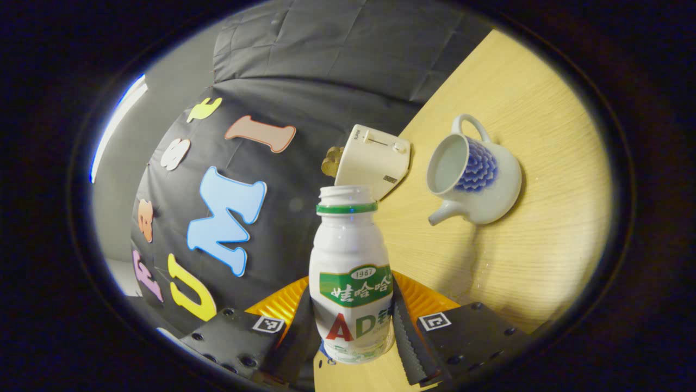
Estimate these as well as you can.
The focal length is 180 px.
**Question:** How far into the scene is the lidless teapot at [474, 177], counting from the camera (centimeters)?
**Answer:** 9.8

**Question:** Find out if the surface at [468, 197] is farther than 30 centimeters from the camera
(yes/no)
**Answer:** No

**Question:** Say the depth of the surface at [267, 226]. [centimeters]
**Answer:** 51.1

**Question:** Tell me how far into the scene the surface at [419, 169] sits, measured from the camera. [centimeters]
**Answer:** 36.7

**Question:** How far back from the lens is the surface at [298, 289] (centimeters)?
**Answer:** 10.8

